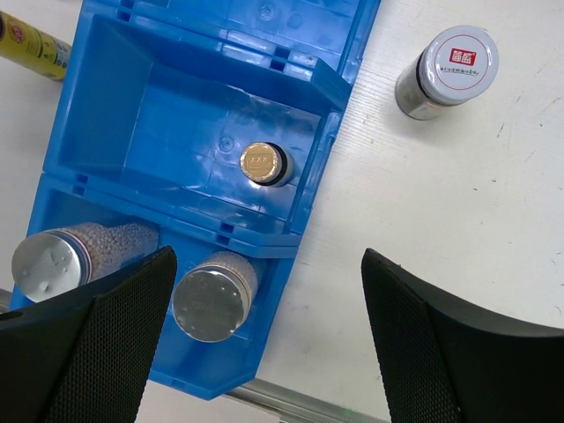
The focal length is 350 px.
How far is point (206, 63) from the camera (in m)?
0.326
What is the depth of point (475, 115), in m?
0.377
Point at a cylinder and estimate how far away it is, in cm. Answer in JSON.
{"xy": [214, 294], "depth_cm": 25.7}
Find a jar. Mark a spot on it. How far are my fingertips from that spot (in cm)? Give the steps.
Where the fingertips would meet: pixel (267, 255), depth ≈ 14.9 cm
Jar: pixel (455, 70), depth ≈ 28.6 cm
Ahead = object depth − fingertip depth = 28.6 − 14.9 = 13.7 cm
Right of the fingertips ≈ 15.1 cm
Down from the fingertips ≈ -13.9 cm
Straight-line distance = √(ahead² + right² + down²) = √(13.7² + 15.1² + (-13.9)²) = 24.7 cm
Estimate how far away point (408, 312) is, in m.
0.094
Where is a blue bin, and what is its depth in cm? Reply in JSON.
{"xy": [177, 83], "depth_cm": 39.3}
